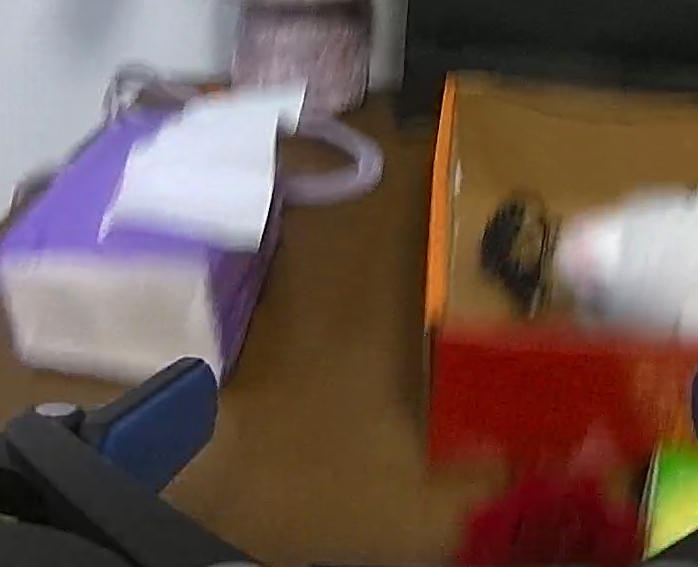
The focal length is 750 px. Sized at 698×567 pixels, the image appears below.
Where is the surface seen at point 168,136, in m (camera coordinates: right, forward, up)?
(-0.086, 0.339, 0.067)

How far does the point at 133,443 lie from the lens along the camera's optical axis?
0.113 metres

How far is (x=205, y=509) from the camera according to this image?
26.9 centimetres

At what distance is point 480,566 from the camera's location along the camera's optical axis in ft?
0.706

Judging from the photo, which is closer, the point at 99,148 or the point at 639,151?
the point at 99,148

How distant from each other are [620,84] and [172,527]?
1.634ft

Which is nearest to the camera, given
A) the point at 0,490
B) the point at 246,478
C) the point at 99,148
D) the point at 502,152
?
the point at 0,490

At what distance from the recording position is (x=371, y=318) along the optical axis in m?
0.363

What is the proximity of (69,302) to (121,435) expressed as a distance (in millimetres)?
209

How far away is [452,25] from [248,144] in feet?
0.776

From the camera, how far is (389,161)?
504mm

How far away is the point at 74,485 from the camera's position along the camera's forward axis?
81 mm

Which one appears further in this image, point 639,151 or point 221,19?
point 221,19

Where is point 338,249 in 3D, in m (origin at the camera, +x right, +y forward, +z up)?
(-0.006, 0.414, 0.019)

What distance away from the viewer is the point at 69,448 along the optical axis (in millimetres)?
90

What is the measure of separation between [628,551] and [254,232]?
0.602 feet

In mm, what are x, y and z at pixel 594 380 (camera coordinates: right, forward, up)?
(81, 240, -34)

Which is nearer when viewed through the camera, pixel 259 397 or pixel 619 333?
pixel 619 333

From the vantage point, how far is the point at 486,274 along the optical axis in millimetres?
382

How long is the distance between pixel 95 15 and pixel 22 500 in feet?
2.200

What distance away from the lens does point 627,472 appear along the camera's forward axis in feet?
0.882

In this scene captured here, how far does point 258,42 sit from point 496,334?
376 millimetres

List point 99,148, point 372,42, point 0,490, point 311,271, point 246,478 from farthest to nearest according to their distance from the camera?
point 372,42 > point 311,271 > point 99,148 > point 246,478 > point 0,490
